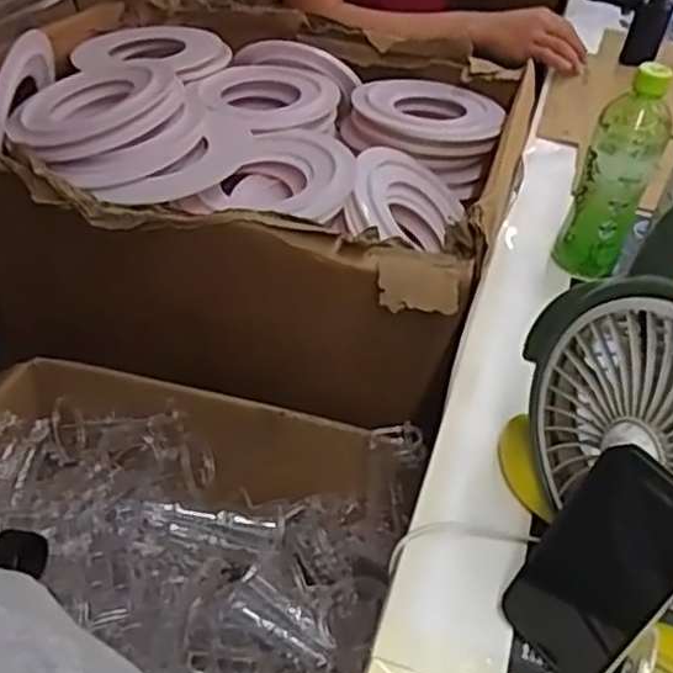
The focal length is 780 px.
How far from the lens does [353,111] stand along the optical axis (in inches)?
41.30

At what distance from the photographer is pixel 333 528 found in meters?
0.830

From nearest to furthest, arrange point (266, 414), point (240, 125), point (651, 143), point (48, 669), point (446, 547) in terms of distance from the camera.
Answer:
point (48, 669) → point (446, 547) → point (651, 143) → point (266, 414) → point (240, 125)

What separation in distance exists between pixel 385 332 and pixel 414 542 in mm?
305

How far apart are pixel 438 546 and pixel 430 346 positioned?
301 millimetres

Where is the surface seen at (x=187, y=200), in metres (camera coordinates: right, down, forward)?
(-0.152, -0.140, 0.806)

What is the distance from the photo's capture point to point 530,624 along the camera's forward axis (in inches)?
20.16

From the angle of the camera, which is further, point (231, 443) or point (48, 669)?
point (231, 443)

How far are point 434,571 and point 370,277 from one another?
32.6cm

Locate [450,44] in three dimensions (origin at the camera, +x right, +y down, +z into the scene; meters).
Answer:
(0.151, -0.386, 1.047)

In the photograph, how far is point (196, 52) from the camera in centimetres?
106.1

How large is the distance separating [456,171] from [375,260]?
11.04 inches

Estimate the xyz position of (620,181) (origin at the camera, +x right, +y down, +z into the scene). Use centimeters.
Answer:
(26.1, -14.2, 72.5)

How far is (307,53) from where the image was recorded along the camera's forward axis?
3.508ft

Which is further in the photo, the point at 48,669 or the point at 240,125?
the point at 240,125

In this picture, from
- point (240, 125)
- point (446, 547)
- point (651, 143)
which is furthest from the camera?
point (240, 125)

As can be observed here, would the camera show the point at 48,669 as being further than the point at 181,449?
No

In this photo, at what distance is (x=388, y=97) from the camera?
1040 mm

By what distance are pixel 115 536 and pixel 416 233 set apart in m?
0.483

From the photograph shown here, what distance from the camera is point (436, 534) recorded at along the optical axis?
549mm

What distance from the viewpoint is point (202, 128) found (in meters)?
0.859

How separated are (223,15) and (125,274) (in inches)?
20.00

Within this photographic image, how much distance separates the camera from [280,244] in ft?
2.488
